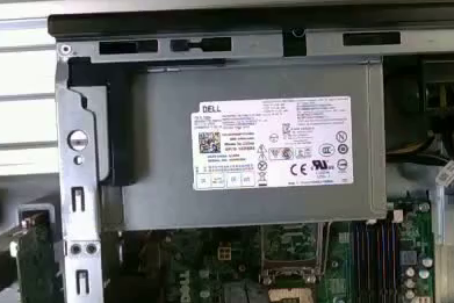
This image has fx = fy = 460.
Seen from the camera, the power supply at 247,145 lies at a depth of 22cm.
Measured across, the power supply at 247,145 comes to 8cm.
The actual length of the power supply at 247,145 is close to 12cm.
